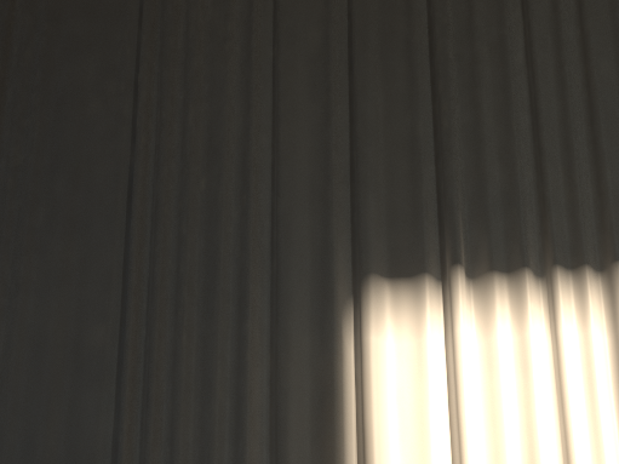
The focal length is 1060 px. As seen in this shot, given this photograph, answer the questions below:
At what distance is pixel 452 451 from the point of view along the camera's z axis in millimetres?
6451

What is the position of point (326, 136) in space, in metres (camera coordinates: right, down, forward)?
(0.12, -0.64, 7.59)

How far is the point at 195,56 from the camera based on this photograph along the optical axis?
804 cm

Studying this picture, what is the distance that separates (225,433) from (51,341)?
136 cm

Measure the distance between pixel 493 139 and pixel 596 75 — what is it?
0.83m

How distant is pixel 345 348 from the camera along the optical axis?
6854 mm

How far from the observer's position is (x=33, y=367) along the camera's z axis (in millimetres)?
6986

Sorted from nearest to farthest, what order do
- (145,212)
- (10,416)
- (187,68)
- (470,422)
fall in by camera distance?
1. (470,422)
2. (10,416)
3. (145,212)
4. (187,68)

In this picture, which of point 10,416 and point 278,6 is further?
point 278,6

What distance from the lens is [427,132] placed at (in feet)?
24.8

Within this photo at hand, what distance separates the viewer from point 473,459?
630 centimetres

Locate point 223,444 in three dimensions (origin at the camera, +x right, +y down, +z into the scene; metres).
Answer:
(-0.54, 1.32, 6.59)

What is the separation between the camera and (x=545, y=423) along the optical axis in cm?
644

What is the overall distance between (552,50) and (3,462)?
15.3ft

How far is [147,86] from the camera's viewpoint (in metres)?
7.93

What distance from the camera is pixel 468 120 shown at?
7585mm

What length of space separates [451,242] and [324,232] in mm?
854

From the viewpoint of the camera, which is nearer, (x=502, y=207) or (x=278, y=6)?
(x=502, y=207)

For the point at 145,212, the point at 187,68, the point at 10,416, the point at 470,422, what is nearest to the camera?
the point at 470,422

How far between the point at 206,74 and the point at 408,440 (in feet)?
10.3

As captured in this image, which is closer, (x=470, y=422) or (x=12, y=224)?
(x=470, y=422)

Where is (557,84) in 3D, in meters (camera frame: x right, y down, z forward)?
(1.70, -0.99, 7.62)

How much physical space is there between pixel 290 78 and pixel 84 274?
6.61 ft
